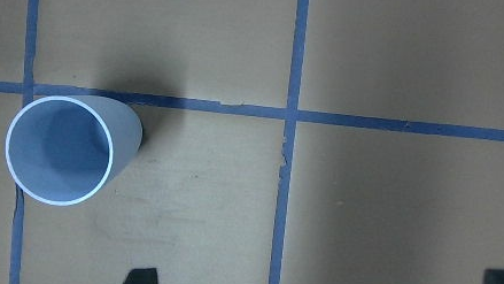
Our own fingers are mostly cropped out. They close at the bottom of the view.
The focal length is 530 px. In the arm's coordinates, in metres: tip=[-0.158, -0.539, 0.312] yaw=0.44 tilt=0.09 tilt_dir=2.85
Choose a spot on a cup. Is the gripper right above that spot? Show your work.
Cup: at (69, 145)
Going straight down, the gripper lands at: (312, 138)
Gap right in the image ≈ -0.207 m
Gap up in the image ≈ -0.002 m
Image right, in the arm's axes = (cos(yaw), sin(yaw)) = (cos(0.44), sin(0.44)) = (0.905, 0.426)
Image up, in the arm's axes = (-sin(yaw), cos(yaw)) = (-0.426, 0.905)
Move = gap right · image right + gap up · image up = -0.207 · (0.905, 0.426) + (-0.002) · (-0.426, 0.905) = (-0.186, -0.090) m
Goal = tip + move = (-0.158, -0.539) + (-0.186, -0.090) = (-0.344, -0.629) m
Length of the move = √((-0.186)² + (-0.090)²) = 0.207 m
Lined up (within 0.02 m)? 0.207 ≥ 0.02, so no
